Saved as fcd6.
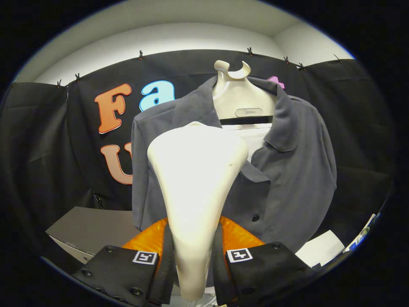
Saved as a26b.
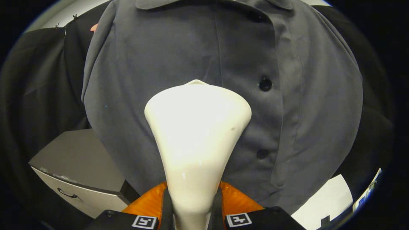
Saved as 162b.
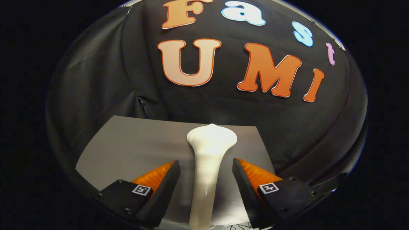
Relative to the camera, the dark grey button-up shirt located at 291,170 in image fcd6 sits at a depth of 21.8 centimeters.
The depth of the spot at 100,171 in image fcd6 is 81.6 centimeters.
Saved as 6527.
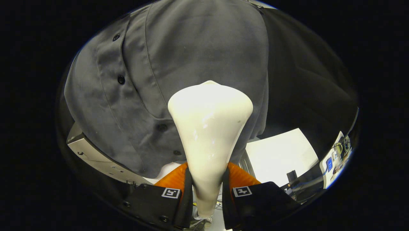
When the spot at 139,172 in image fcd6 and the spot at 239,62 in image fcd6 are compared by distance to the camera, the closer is the spot at 139,172 in image fcd6.
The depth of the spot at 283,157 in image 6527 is 45.7 centimeters.
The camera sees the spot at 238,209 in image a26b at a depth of 8.0 centimeters.
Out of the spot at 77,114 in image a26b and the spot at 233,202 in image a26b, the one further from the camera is the spot at 77,114 in image a26b.
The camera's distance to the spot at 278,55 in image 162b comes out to 44.3 centimeters.
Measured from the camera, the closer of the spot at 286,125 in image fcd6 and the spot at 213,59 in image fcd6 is the spot at 286,125 in image fcd6.
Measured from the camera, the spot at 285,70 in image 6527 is 60.8 centimeters away.
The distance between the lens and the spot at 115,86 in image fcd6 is 67.9 centimeters.
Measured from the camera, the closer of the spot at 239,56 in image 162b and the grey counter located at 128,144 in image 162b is the grey counter located at 128,144 in image 162b.
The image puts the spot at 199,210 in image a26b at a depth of 9.2 centimeters.
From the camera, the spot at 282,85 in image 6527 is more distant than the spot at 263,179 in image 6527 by 32.7 centimeters.
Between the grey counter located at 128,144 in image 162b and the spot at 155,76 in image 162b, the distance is 60.7 centimeters.
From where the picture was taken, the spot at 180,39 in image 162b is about 48.4 centimeters away.
